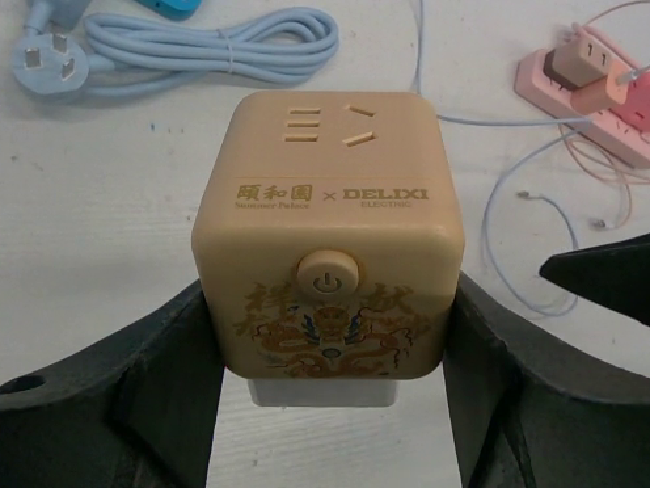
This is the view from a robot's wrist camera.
**Question:** Edge to edge, how wide is the beige cube socket located at (x=329, y=239), in cm? Roughly is fine. Leave out the unit.
**Answer:** 5

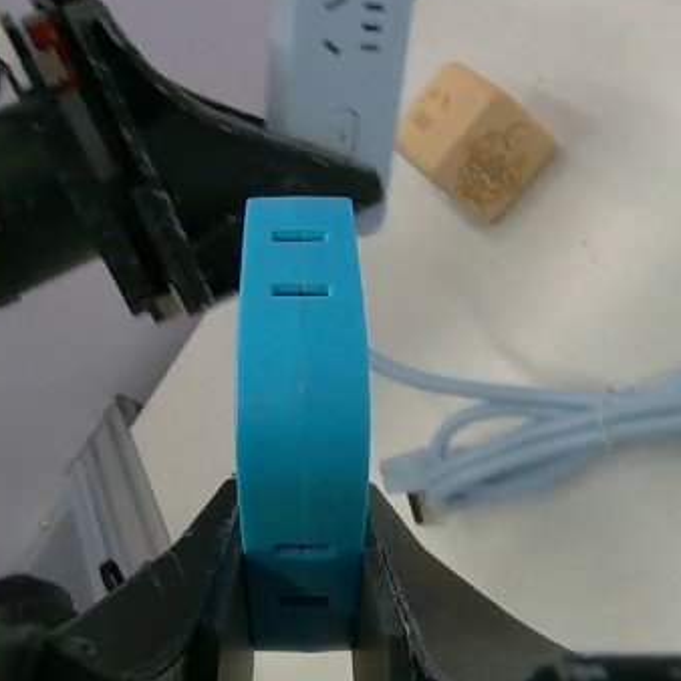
**Question:** Edge to edge, how wide is the small tan block located at (x=464, y=131), in cm? Roughly is fine. Leave out the unit.
**Answer:** 8

